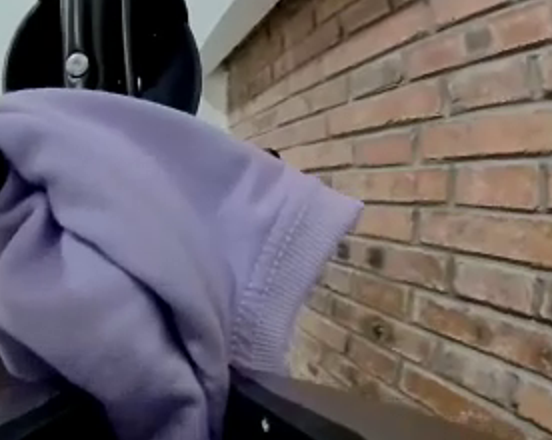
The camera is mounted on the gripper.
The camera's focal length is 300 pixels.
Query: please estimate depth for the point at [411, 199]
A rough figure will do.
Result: That's 18 inches.
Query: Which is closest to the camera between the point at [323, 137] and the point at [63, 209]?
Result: The point at [63, 209] sits closer.
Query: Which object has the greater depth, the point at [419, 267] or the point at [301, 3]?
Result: It's the point at [301, 3].
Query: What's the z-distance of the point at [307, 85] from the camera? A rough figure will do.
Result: Roughly 25 inches from the viewpoint.
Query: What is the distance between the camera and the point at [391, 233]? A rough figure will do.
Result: The point at [391, 233] sits about 20 inches away.
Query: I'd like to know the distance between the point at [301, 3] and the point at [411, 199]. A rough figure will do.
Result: 18 inches
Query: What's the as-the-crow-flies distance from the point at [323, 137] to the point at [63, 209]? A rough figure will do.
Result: About 23 inches.
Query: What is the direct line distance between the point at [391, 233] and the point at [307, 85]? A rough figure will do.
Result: Just about 13 inches.
